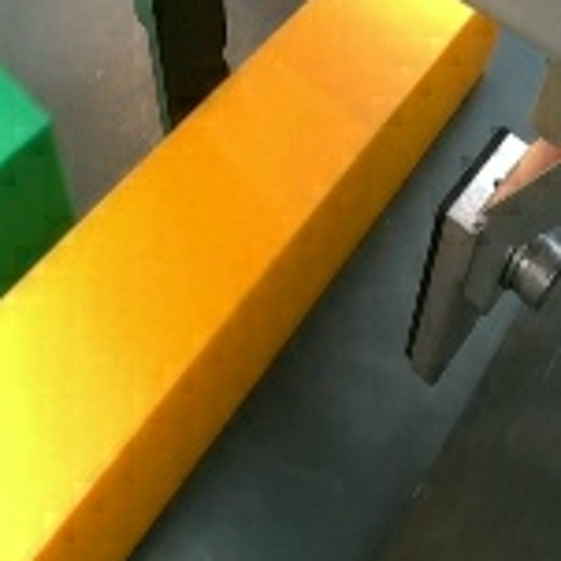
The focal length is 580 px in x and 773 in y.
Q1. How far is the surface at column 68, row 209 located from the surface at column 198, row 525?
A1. 6.7 centimeters

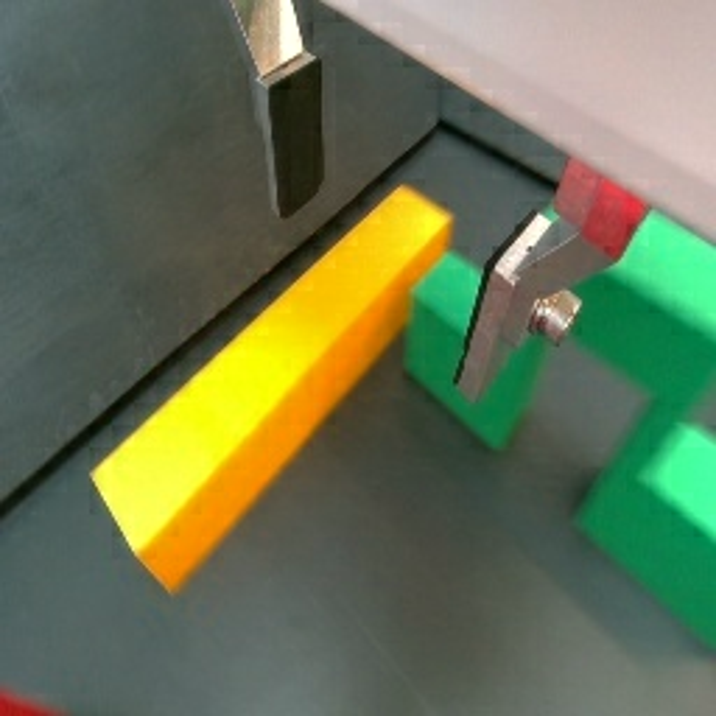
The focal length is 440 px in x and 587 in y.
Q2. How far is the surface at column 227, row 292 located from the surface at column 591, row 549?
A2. 21.7 centimeters

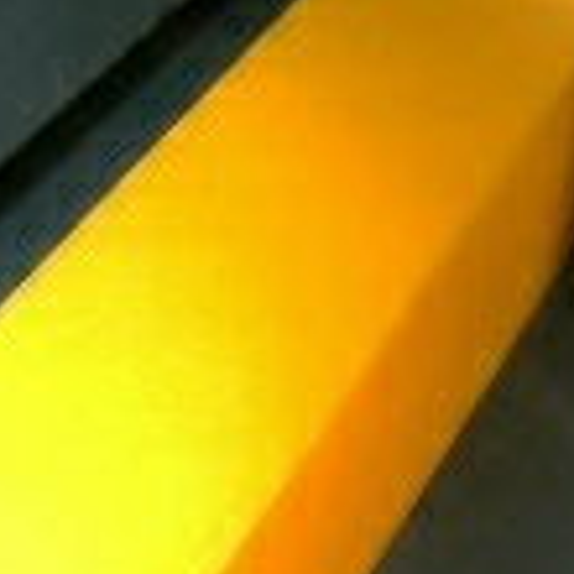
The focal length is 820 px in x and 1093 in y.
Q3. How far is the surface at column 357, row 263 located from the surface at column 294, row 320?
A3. 0.9 centimeters

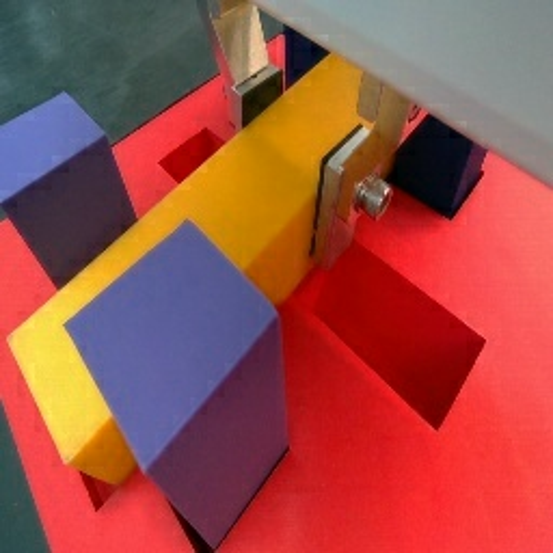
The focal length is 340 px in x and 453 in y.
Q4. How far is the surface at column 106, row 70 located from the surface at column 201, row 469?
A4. 30.3 centimeters

